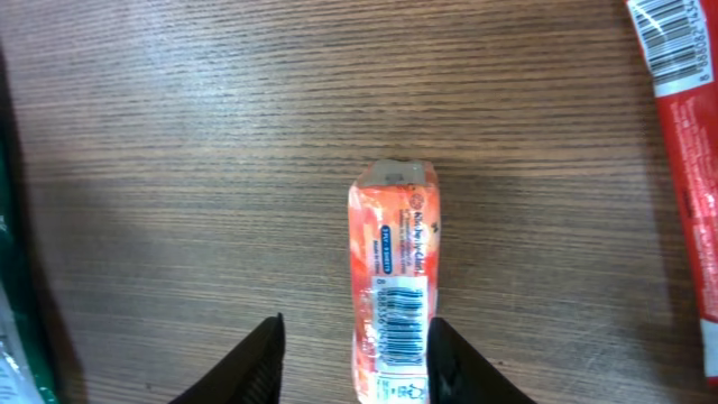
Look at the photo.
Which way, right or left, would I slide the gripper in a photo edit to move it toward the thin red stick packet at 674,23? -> Right
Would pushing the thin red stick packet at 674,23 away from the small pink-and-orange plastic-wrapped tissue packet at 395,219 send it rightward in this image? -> Yes
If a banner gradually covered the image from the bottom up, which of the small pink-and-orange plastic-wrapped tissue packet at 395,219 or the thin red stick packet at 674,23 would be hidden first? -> The small pink-and-orange plastic-wrapped tissue packet
